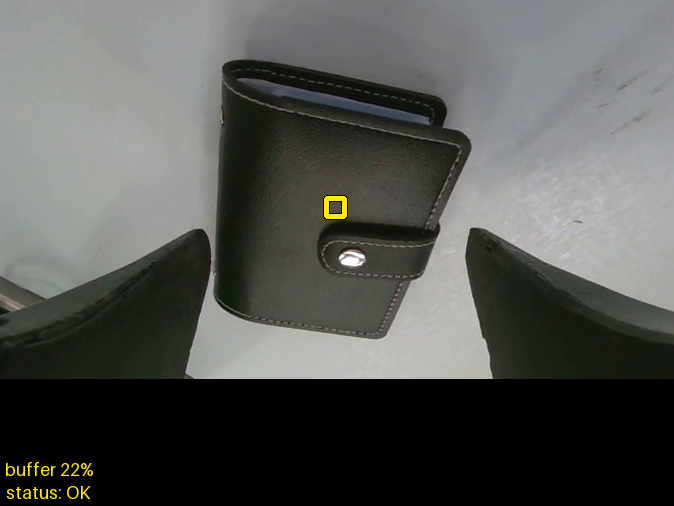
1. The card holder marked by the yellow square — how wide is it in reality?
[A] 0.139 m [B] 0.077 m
[B]
